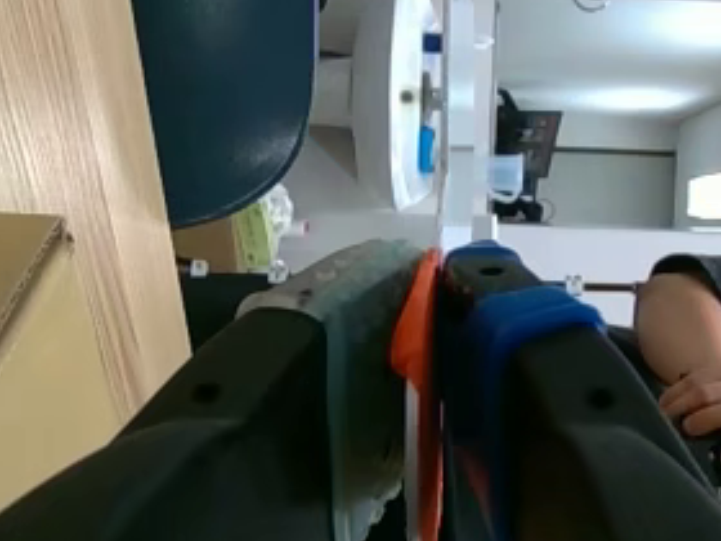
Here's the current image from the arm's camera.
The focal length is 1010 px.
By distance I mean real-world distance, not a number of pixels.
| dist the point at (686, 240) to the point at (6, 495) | 2.78 m. |
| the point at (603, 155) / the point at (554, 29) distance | 0.49 m. |
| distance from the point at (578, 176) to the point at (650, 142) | 0.24 m. |
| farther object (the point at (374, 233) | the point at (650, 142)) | The point at (650, 142). |
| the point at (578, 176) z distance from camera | 3.02 m. |
